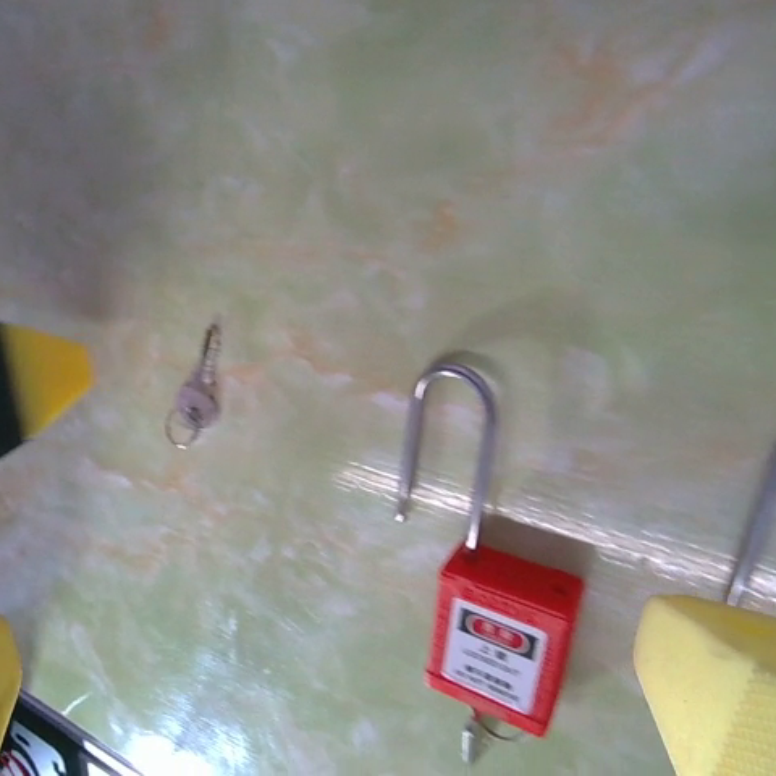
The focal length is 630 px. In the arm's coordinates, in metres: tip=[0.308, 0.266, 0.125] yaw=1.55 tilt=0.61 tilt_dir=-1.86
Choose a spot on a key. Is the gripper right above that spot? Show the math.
Key: pixel (194, 395)
Going straight down, the gripper lands at: (535, 420)
Offset right in the image ~ -0.132 m
Offset up in the image ~ -0.010 m (measured parallel to the ground, though from here the point appears above the landing spot)
Image right, in the arm's axes = (cos(yaw), sin(yaw)) = (cos(1.55), sin(1.55)) = (0.021, 1.000)
Image up, in the arm's axes = (-sin(yaw), cos(yaw)) = (-1.000, 0.021)
Move = offset right * image right + offset up * image up = -0.132 * (0.021, 1.000) + (-0.010) * (-1.000, 0.021) = (0.007, -0.132) m
Goal = tip + move = (0.308, 0.266) + (0.007, -0.132) = (0.315, 0.134) m
Distance to move = sqrt(0.007**2 + (-0.132)**2) = 0.132 m
Lined up (within 0.02 m)? 0.132 >= 0.02, so no
